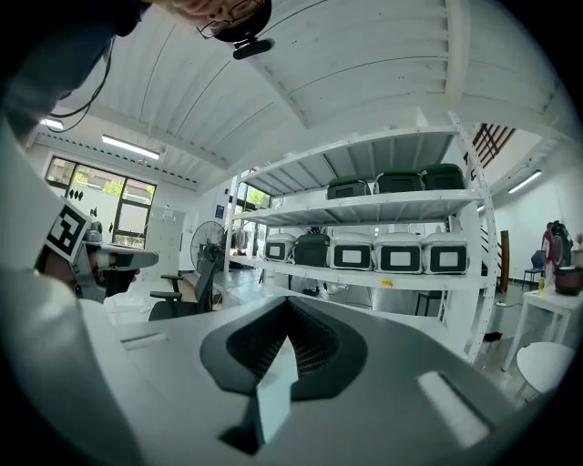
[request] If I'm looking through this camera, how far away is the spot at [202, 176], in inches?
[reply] 125 in
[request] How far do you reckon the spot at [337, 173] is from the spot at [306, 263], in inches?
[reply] 33 in
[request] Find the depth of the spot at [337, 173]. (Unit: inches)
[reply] 46 in
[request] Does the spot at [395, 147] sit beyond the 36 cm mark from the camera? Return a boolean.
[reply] true
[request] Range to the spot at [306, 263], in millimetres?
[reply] 991 mm
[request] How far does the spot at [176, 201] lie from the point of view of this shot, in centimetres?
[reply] 310 cm
